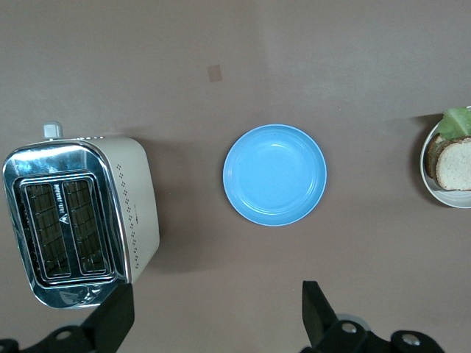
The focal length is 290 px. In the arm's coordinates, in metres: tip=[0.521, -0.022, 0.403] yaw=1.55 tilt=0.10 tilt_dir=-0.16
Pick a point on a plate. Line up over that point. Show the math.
Plate: pixel (275, 169)
Spot straight below the gripper: (235, 172)
Error right in the image ≈ 0.079 m
Error up in the image ≈ 0.004 m
Image right, in the arm's axes = (cos(yaw), sin(yaw)) = (cos(1.55), sin(1.55)) = (0.021, 1.000)
Image up, in the arm's axes = (-sin(yaw), cos(yaw)) = (-1.000, 0.021)
Move = error right × image right + error up × image up = 0.079 × (0.021, 1.000) + 0.004 × (-1.000, 0.021) = (-0.002, 0.079) m
Goal = tip + move = (0.521, -0.022) + (-0.002, 0.079) = (0.519, 0.057) m
Distance to move = √((-0.002)² + 0.079²) = 0.079 m
Lined up to begin with (within 0.02 m)? 0.079 ≥ 0.02, so no
